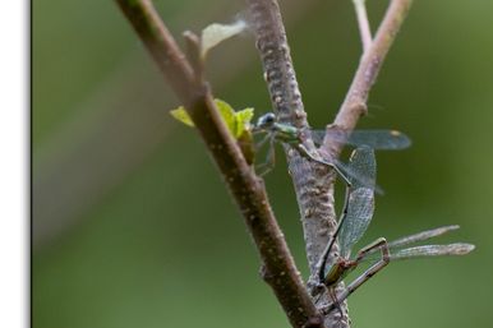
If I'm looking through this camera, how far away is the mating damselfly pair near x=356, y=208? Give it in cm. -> 29.9 centimeters.
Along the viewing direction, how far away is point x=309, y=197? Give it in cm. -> 28.6 centimeters.
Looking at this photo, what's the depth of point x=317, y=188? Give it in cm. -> 28.8 centimeters.
